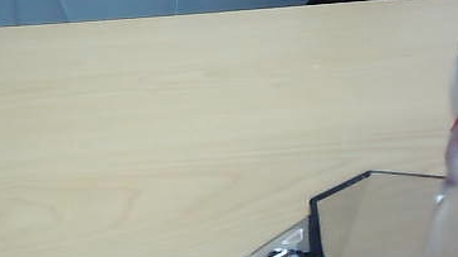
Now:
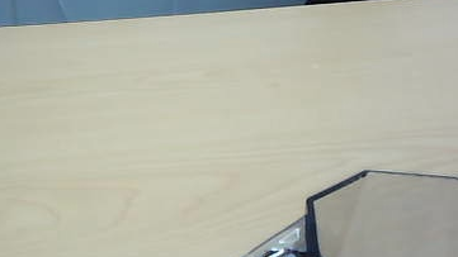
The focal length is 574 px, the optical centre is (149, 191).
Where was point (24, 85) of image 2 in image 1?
[25, 85]
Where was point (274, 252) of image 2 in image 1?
[277, 253]
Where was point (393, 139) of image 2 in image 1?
[395, 139]
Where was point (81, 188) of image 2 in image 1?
[83, 187]
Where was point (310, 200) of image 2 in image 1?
[313, 201]
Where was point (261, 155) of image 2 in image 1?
[263, 155]
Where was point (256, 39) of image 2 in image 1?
[258, 39]
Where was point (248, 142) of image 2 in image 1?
[249, 142]
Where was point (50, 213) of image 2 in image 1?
[51, 213]
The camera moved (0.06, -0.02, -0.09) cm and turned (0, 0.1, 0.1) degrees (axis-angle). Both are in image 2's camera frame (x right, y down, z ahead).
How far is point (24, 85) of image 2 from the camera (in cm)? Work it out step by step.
In image 1: (25, 85)
Lens distortion: small
With the camera's turn undone = (25, 85) rotated by (0, -0.1, -0.1) degrees = (24, 85)
Parallax in x = 24 - 24 = 0 px, too small to triangulate
Depth by eye ≈ 53.6 cm
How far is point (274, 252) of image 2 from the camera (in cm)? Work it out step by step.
In image 1: (277, 253)
Lens distortion: small
With the camera's turn undone = (277, 253) rotated by (0, -0.1, -0.1) degrees = (276, 253)
Parallax in x = 276 - 274 = 2 px, too small to triangulate
Depth by eye ≈ 18.3 cm
